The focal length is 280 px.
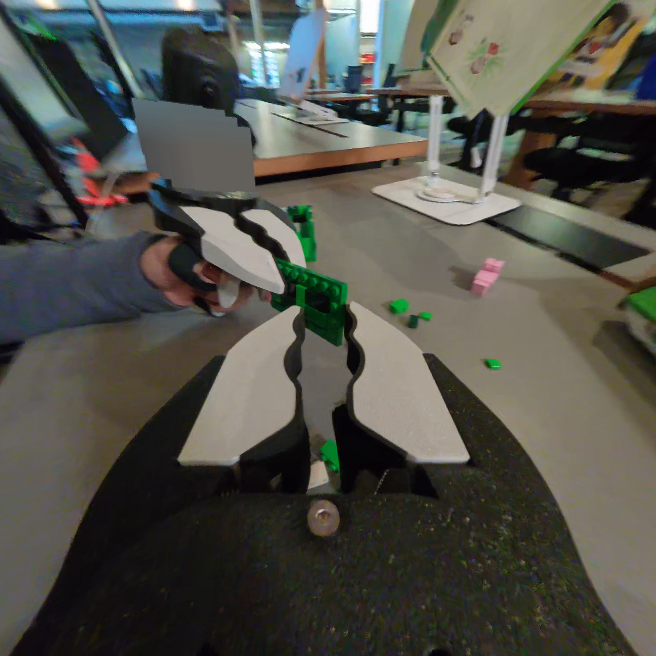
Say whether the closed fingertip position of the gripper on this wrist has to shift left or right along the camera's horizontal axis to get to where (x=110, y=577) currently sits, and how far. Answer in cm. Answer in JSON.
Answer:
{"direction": "left", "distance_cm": 3.3}

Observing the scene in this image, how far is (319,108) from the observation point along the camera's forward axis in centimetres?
100.4

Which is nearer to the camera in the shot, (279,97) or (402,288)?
(402,288)

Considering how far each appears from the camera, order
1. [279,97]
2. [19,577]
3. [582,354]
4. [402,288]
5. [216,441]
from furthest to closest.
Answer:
[279,97], [402,288], [582,354], [19,577], [216,441]

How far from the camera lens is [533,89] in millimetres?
285

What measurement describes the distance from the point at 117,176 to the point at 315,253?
0.417 metres

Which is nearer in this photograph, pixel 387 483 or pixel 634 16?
pixel 387 483

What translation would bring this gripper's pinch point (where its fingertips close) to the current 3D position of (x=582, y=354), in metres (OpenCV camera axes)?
(0.210, 0.031, 0.082)

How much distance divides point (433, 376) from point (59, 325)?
1.137 feet

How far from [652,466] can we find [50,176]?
2.733 ft

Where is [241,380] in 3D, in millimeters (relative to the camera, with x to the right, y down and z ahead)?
(-27, 16, 84)

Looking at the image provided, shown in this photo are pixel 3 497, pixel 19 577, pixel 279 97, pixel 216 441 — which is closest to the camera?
pixel 216 441

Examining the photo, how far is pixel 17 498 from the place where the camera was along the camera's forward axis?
16.3 cm

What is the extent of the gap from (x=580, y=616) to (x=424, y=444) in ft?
0.108

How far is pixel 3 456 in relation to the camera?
0.182 metres

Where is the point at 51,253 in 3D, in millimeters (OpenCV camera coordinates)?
(-255, -69, 254)

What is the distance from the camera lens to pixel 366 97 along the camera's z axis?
3391mm

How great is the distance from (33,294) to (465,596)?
1.182ft

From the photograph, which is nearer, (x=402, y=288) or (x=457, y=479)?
(x=457, y=479)

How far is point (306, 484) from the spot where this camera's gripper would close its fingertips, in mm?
102

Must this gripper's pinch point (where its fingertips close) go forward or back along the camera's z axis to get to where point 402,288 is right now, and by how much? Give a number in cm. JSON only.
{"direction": "forward", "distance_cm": 16.0}

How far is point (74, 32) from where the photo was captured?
13.541 feet

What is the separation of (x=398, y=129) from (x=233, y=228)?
337.8 cm

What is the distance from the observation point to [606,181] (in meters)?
1.491

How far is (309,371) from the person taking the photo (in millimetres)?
225

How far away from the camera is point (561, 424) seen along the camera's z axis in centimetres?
18.3

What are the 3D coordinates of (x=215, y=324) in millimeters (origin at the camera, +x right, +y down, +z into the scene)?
(-111, -4, 272)
